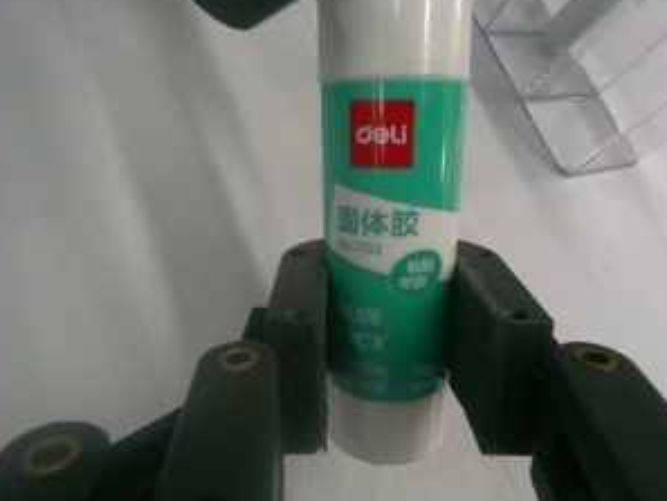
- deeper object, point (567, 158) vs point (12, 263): point (567, 158)
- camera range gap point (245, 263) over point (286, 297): 7.7 cm
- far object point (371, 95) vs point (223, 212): point (223, 212)
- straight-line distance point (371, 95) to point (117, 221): 10.0 cm
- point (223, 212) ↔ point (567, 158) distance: 15.3 cm
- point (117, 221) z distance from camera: 14.6 cm
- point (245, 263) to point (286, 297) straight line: 7.9 cm
